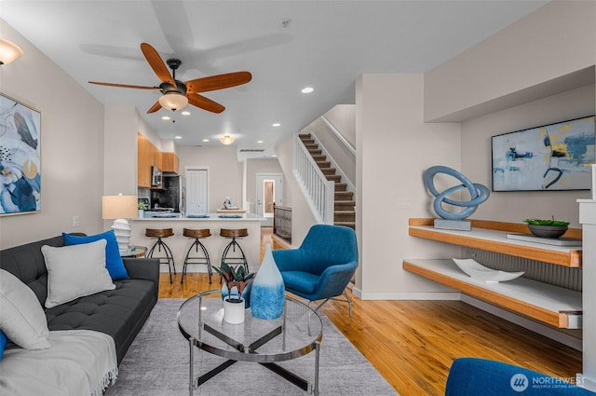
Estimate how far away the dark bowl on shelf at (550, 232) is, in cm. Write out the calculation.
Edge pixels: (527, 226), (568, 228)
True size ≈ 32.0 cm
Apparent size = √((568 - 527)² + (228 - 226)²) = 41 px
Focal length ≈ 310 px
Distance = focal length × true size / apparent size = 310 × 32.0 / 41 = 242.0 cm
